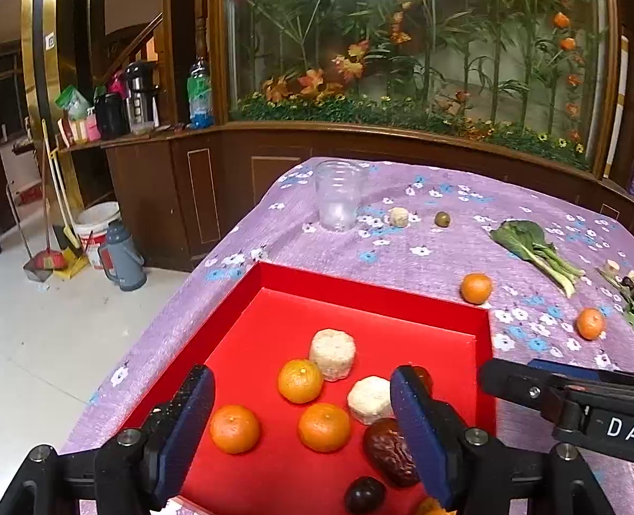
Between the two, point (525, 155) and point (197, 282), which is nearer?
point (197, 282)

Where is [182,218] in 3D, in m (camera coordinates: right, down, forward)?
(-0.640, -0.195, 1.477)

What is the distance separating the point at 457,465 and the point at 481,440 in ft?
0.035

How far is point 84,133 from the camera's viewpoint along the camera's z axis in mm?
1337

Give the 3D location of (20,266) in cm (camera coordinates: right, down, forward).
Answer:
(-217.6, 0.7, 169.9)

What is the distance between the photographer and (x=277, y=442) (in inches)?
7.76

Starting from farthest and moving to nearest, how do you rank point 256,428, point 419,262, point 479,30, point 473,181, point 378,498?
point 479,30 > point 473,181 > point 419,262 > point 256,428 > point 378,498

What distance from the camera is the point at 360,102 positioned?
1294 millimetres

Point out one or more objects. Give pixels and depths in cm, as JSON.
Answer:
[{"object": "table", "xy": [439, 255], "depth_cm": 41.4}, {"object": "jar", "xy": [338, 196], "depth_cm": 43.4}, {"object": "red tray", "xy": [219, 330], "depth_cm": 27.4}, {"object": "brown date", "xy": [388, 450], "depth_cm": 17.1}]

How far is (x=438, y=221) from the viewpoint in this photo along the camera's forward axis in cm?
48.5

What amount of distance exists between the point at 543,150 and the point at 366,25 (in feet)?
3.051

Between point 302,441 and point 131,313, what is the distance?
4.836ft

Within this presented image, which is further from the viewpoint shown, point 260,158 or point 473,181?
point 260,158

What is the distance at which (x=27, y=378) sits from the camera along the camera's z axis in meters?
0.965

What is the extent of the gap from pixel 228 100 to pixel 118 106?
56.4 centimetres

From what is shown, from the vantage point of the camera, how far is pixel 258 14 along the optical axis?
1134 millimetres

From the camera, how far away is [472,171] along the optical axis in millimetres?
1254

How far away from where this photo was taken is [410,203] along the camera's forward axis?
21.85 inches
